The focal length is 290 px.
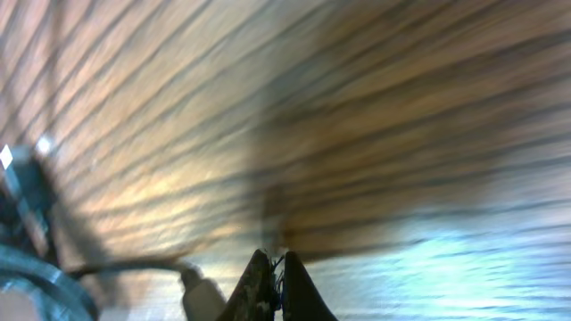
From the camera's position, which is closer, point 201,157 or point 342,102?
point 342,102

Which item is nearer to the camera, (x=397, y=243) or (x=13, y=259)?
(x=397, y=243)

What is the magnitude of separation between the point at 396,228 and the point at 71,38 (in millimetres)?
119

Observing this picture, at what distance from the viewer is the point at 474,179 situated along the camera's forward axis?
70mm

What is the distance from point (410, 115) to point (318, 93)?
23 millimetres

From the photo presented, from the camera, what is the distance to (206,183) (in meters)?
0.100

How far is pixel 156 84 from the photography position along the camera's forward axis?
0.297 feet

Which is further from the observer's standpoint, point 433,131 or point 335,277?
point 335,277

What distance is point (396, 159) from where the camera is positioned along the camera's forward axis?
74 millimetres

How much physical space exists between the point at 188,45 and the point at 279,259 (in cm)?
6.7

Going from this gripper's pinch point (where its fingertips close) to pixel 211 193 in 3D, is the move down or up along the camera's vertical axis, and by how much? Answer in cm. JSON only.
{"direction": "up", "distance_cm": 2.3}

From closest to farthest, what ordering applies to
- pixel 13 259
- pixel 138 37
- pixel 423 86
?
pixel 423 86 → pixel 138 37 → pixel 13 259

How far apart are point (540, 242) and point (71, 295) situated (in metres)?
0.184

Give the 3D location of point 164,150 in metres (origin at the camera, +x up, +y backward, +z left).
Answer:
(0.003, -0.101, 0.041)

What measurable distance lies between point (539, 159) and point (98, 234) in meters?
0.168

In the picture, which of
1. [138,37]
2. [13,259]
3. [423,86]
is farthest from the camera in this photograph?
[13,259]

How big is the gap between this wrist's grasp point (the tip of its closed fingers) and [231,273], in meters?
0.031

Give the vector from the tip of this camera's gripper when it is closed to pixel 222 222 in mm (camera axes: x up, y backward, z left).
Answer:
(12, -11, 22)

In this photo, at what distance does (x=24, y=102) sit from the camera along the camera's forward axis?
0.117 meters

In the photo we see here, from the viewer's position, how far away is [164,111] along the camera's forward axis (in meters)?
0.094

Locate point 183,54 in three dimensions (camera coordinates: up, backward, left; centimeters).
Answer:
(3.0, -8.3, 2.9)

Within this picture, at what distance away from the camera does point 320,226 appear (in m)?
0.091

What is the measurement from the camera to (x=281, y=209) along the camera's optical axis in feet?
0.307

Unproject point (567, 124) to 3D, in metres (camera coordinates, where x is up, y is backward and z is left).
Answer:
(0.007, -0.059, -0.059)

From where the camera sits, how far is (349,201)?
0.084 meters

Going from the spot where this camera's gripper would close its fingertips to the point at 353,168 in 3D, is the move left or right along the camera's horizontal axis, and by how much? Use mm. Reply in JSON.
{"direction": "right", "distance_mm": 20}

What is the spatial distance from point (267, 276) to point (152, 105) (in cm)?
6.5
